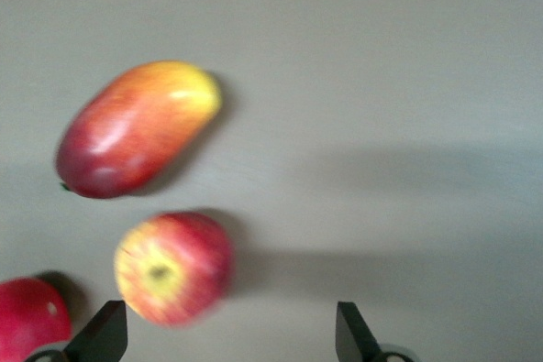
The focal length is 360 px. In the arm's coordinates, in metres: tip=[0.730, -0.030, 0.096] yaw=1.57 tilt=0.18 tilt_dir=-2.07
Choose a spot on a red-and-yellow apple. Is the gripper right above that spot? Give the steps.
Red-and-yellow apple: at (173, 264)
Spot straight below the gripper: (260, 269)
Error right in the image ≈ -0.042 m
Error up in the image ≈ 0.017 m
Image right, in the arm's axes = (cos(yaw), sin(yaw)) = (cos(1.57), sin(1.57)) = (0.001, 1.000)
Image up, in the arm's axes = (-sin(yaw), cos(yaw)) = (-1.000, 0.001)
Move = error right × image right + error up × image up = -0.042 × (0.001, 1.000) + 0.017 × (-1.000, 0.001) = (-0.017, -0.042) m
Target = tip + move = (0.730, -0.030) + (-0.017, -0.042) = (0.713, -0.072) m
Length of the move = √((-0.017)² + (-0.042)²) = 0.045 m
Lined up (within 0.02 m)? 0.045 ≥ 0.02, so no
